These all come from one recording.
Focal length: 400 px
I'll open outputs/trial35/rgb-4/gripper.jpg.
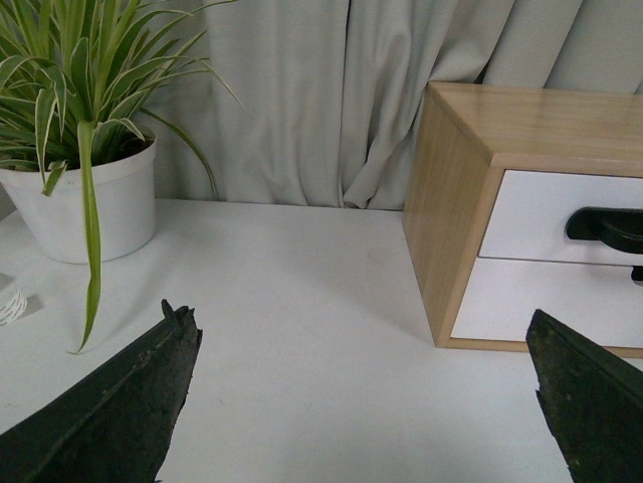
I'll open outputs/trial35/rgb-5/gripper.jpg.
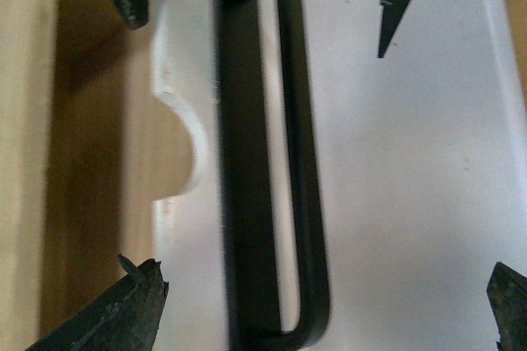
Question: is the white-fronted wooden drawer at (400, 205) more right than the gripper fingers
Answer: Yep.

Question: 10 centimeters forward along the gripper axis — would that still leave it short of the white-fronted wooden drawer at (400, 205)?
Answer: Yep.

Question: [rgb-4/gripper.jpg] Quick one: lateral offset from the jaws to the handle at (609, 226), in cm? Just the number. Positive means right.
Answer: +21.2

